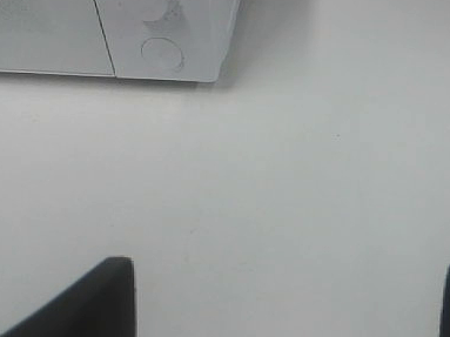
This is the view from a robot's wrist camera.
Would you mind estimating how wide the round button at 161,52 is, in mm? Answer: 34
